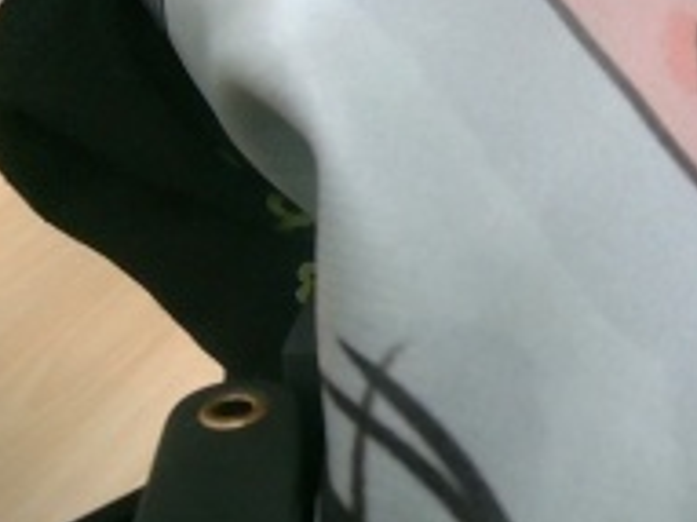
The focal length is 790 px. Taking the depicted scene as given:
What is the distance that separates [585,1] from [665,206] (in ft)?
0.062

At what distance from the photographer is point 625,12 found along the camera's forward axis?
63 millimetres

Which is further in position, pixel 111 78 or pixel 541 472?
pixel 111 78

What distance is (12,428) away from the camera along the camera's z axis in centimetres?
31.4

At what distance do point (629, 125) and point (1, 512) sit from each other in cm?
29.1

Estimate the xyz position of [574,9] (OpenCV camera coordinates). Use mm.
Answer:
(19, -21, 63)

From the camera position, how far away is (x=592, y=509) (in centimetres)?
5.7

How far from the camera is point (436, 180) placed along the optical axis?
0.063m

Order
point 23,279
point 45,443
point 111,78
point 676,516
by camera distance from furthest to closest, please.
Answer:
point 23,279 → point 45,443 → point 111,78 → point 676,516

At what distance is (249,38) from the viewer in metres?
0.071

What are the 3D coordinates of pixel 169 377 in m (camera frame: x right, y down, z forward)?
(-0.069, 0.046, 0.328)

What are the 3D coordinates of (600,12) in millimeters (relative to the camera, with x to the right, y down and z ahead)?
(21, -21, 63)

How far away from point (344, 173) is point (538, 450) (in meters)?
0.027

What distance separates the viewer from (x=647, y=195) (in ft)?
0.194

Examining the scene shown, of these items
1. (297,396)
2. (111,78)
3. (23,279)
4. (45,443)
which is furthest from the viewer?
(23,279)

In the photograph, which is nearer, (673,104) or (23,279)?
(673,104)

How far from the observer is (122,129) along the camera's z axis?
106 millimetres

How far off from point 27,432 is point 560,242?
29.3 cm

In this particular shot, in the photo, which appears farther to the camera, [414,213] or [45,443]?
[45,443]

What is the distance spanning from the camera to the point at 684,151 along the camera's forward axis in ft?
0.197

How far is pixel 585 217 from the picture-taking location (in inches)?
2.36

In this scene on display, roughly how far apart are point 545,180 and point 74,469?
28.2cm
